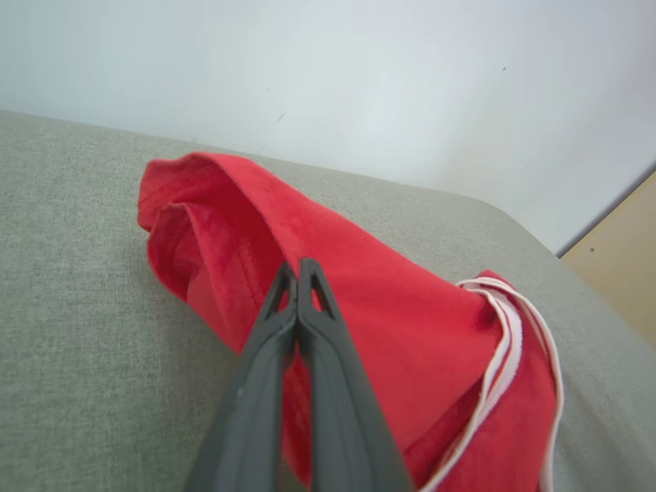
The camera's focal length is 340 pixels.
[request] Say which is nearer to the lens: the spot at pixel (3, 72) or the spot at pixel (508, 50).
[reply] The spot at pixel (3, 72), I think.
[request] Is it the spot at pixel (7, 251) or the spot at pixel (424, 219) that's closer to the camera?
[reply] The spot at pixel (7, 251) is the nearer one.
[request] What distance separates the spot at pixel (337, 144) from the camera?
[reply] It's about 55.9 cm away.
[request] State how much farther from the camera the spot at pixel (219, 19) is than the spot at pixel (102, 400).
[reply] 24.4 cm more distance.
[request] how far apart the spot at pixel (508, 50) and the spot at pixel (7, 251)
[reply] approx 71.1 cm
